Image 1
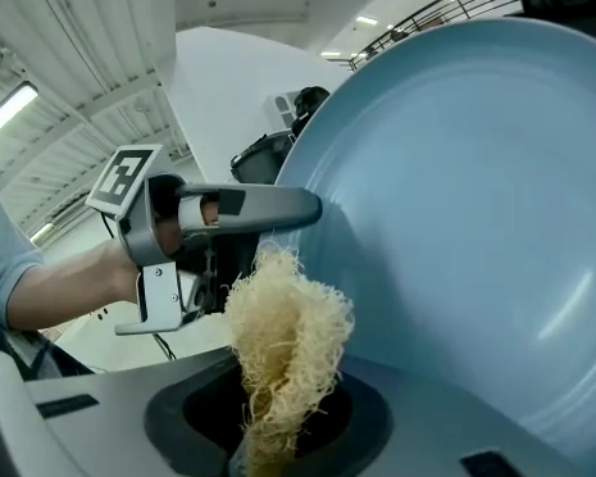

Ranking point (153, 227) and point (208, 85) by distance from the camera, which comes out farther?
point (208, 85)
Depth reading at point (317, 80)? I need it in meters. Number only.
2.95
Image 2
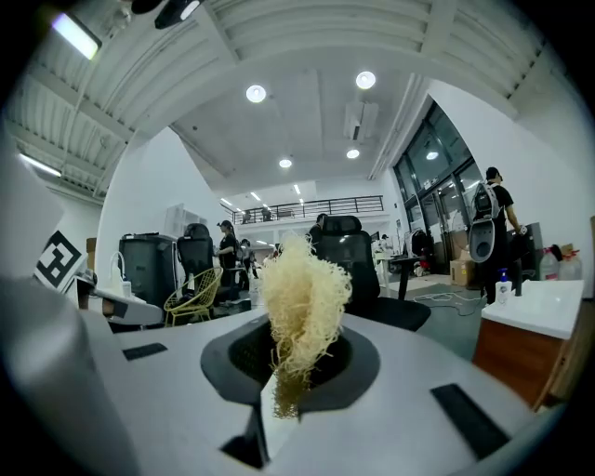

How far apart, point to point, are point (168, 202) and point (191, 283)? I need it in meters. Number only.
2.23
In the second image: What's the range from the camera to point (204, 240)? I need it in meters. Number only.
1.17
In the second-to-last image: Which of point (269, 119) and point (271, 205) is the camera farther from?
point (269, 119)
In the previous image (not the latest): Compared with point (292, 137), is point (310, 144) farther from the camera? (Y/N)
N.
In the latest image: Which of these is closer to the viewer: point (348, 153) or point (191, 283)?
point (191, 283)
